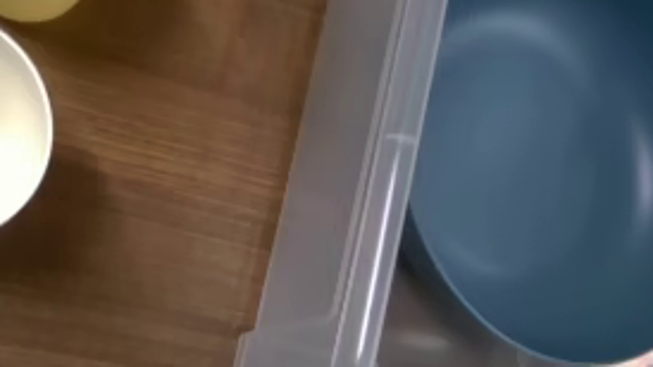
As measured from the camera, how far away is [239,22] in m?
0.378

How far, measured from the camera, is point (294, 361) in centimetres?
28.6

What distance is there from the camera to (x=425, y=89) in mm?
257

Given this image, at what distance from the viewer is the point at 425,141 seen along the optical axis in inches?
16.02

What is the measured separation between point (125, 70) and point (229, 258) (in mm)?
99

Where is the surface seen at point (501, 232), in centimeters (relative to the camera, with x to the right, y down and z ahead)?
(8.6, 2.6, 41.8)

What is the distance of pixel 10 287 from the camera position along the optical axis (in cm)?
31.2

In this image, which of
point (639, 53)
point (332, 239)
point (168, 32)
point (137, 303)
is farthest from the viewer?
point (639, 53)

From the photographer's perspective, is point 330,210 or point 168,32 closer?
point 330,210

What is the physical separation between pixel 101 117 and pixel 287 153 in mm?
91

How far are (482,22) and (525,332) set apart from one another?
0.531 feet

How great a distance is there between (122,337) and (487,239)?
0.633ft

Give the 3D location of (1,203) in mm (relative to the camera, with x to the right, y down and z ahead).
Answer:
(-132, 8, 298)

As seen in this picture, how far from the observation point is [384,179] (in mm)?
246

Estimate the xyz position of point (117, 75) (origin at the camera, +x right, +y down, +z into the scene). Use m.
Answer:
(-0.096, -0.050, 0.347)

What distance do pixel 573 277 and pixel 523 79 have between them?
106mm

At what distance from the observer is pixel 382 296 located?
23.9 centimetres

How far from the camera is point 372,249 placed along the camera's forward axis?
0.791 feet

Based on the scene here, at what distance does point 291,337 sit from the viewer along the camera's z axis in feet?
1.006

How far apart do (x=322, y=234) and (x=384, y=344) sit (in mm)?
89

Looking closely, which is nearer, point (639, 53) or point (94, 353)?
point (94, 353)

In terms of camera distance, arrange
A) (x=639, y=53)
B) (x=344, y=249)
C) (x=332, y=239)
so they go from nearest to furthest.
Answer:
(x=344, y=249) < (x=332, y=239) < (x=639, y=53)

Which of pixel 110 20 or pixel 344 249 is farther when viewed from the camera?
pixel 110 20
